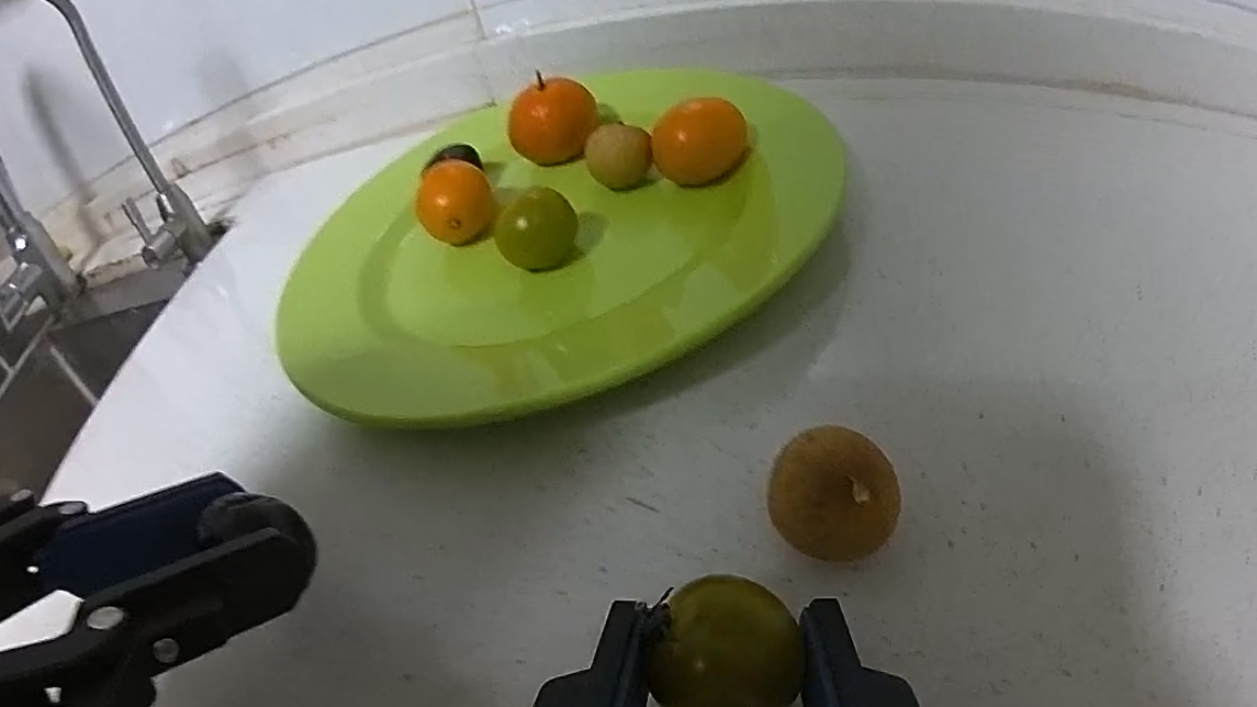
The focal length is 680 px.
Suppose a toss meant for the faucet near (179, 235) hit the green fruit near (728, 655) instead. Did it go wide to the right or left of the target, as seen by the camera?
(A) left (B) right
(B) right
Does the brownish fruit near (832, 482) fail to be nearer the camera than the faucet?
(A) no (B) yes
(A) no
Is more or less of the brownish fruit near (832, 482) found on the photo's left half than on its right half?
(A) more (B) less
(B) less
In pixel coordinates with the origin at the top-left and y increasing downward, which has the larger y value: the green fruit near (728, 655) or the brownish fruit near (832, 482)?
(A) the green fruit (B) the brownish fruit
(A) the green fruit
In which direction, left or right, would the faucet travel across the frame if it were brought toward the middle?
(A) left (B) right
(B) right
